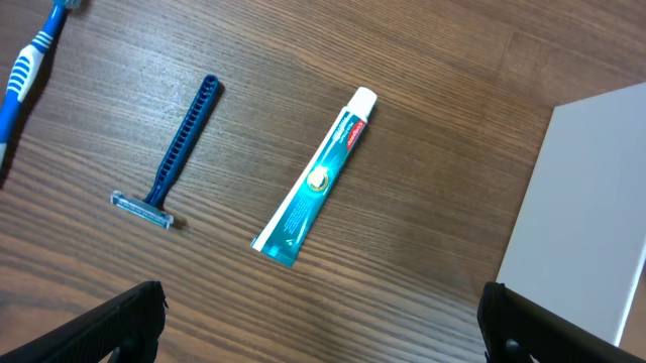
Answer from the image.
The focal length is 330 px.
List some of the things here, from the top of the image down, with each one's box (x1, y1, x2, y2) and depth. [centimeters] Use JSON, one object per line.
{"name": "blue white toothbrush", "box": [0, 0, 81, 171], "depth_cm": 21.9}
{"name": "blue razor", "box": [111, 75, 219, 229], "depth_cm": 22.3}
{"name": "white box", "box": [498, 84, 646, 346], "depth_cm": 20.9}
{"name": "toothpaste tube", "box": [251, 87, 376, 267], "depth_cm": 24.4}

